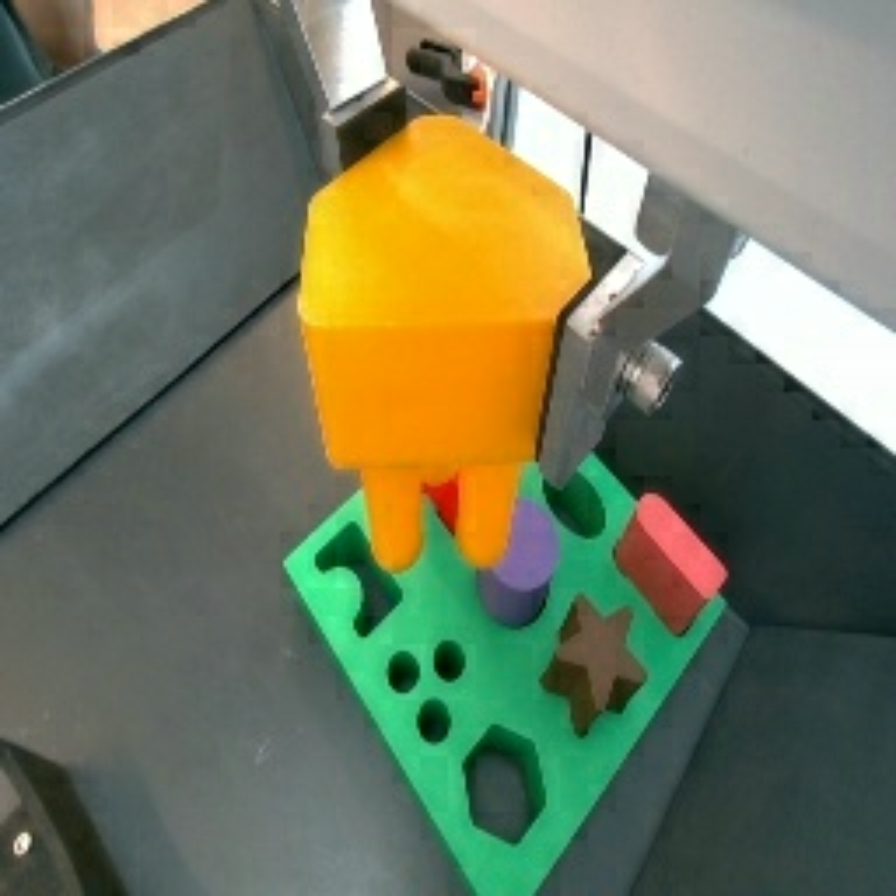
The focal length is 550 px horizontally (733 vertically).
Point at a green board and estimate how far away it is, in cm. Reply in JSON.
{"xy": [446, 687], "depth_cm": 36.3}
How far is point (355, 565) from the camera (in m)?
0.442
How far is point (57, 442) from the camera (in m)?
0.473
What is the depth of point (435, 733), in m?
0.387
